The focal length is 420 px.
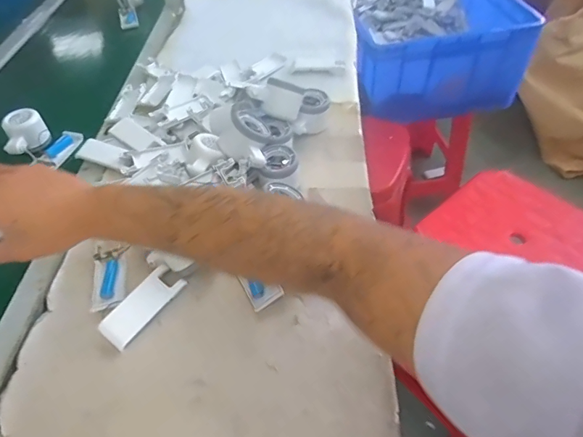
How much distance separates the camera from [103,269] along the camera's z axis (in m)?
0.520

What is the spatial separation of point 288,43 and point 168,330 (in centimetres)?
65.2

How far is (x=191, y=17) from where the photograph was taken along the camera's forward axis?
98.5 centimetres

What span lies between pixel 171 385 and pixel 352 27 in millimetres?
783

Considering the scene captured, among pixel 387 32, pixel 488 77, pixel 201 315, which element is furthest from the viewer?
pixel 387 32

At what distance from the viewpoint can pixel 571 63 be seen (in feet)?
5.346

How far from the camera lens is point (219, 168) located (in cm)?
53.8

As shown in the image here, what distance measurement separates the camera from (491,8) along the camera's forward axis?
46.06 inches

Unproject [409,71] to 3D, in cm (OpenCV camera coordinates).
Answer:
(28.3, -35.7, 103.8)

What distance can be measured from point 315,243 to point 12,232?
309 mm

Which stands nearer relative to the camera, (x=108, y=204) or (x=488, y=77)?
(x=108, y=204)

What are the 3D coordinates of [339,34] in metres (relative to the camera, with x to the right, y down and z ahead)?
(0.098, -0.379, 0.876)

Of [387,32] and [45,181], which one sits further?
[387,32]

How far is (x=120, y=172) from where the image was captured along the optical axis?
2.067 feet

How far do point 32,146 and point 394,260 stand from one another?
2.090ft

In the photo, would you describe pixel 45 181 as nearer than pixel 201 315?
Yes

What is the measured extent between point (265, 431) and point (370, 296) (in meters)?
0.211

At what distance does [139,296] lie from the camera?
1.581 ft

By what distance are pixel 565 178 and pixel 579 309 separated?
1745mm

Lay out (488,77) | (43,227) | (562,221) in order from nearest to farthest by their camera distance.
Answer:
(43,227) → (562,221) → (488,77)

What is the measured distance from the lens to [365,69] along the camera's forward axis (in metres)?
1.048

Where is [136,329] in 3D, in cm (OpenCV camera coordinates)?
(-17.6, 12.5, 47.3)

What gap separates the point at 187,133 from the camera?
69.5 cm
